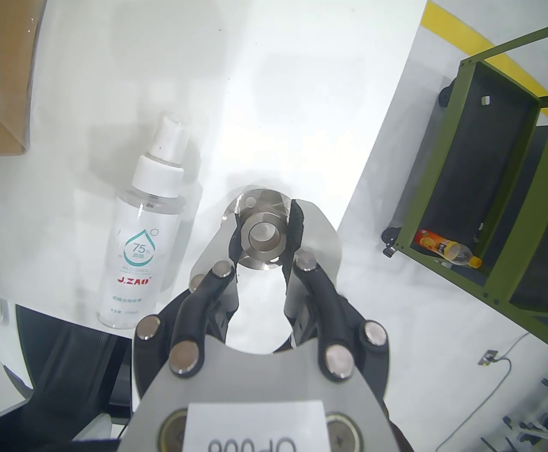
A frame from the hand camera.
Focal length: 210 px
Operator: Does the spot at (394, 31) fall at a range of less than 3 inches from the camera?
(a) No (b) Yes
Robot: a
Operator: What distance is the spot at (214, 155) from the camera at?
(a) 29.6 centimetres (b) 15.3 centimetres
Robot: b
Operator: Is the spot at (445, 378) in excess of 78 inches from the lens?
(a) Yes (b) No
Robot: b
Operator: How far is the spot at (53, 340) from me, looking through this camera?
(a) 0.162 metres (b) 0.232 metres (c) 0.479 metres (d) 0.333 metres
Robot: c
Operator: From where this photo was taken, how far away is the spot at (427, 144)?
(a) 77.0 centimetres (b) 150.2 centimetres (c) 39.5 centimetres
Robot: a
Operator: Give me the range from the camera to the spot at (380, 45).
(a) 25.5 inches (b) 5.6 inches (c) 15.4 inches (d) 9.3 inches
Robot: b
